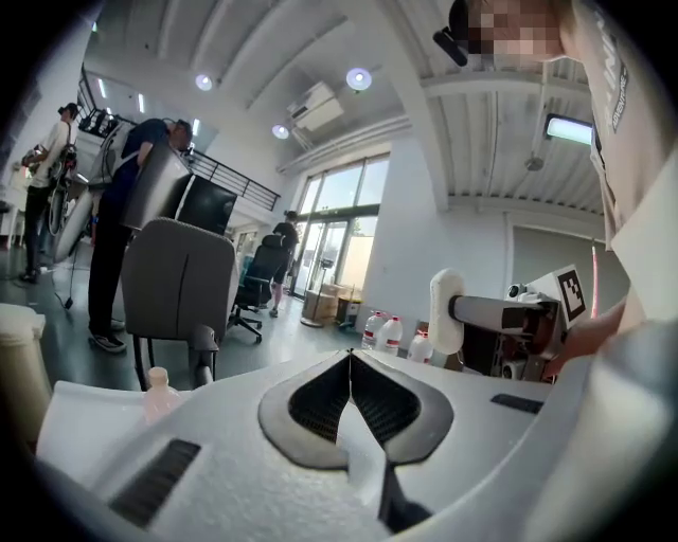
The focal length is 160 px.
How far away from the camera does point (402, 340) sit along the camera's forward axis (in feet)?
8.096

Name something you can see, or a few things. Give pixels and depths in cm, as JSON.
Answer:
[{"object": "soap", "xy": [445, 310], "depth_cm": 14.7}]

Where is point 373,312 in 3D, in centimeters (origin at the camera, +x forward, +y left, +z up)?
(279.9, -50.7, -73.7)

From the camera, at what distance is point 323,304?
116.81 inches

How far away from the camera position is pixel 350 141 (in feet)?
12.237

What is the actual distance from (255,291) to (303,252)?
340.7cm

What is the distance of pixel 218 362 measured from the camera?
2.935 feet

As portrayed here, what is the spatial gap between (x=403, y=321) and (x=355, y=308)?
2.860 feet

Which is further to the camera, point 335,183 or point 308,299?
point 335,183

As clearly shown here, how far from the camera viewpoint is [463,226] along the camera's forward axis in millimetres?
2237

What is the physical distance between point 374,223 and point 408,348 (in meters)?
2.651

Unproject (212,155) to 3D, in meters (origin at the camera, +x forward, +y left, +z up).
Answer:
(3.621, 4.307, 3.803)

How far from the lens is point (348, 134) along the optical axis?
3620 millimetres

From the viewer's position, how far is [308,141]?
14.631ft

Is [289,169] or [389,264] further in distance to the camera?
[289,169]

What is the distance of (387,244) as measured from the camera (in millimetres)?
2958

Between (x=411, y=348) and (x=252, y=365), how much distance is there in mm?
1657
